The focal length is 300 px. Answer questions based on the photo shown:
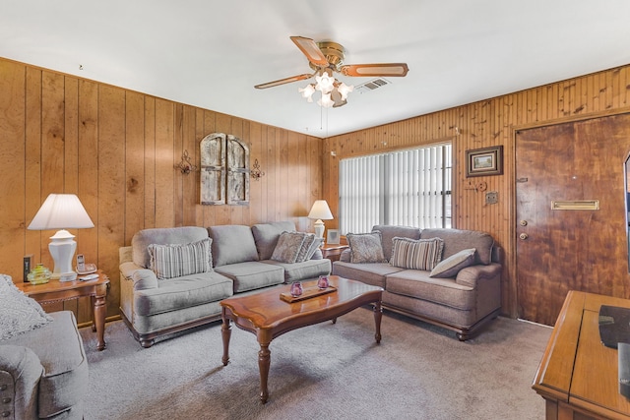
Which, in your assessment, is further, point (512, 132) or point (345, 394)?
point (512, 132)

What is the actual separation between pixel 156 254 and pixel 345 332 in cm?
207

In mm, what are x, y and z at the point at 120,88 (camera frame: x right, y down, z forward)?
(-2132, -1339, 3277)

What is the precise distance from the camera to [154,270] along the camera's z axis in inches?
120

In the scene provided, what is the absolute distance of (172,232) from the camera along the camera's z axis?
3.45m

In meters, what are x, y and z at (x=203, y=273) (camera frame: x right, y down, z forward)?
(-1.22, 0.70, 3.26)

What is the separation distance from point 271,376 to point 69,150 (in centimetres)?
293

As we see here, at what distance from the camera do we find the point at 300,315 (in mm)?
2096

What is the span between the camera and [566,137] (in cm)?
304

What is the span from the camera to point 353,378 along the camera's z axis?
2156mm

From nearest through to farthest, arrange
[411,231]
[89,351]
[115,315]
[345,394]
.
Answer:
[345,394] < [89,351] < [115,315] < [411,231]

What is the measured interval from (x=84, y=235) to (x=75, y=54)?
1.72 m

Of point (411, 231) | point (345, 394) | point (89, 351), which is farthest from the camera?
point (411, 231)

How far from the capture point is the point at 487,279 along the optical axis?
10.1ft

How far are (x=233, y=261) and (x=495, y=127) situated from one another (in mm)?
3561

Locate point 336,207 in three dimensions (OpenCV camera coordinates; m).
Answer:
(0.38, -0.05, 5.38)

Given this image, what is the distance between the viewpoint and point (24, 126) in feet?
9.08

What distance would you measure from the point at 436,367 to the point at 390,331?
680 mm

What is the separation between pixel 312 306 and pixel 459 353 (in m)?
1.36

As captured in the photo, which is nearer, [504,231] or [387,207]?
[504,231]

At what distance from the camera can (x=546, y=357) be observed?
109 cm

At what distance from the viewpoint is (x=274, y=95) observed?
351cm
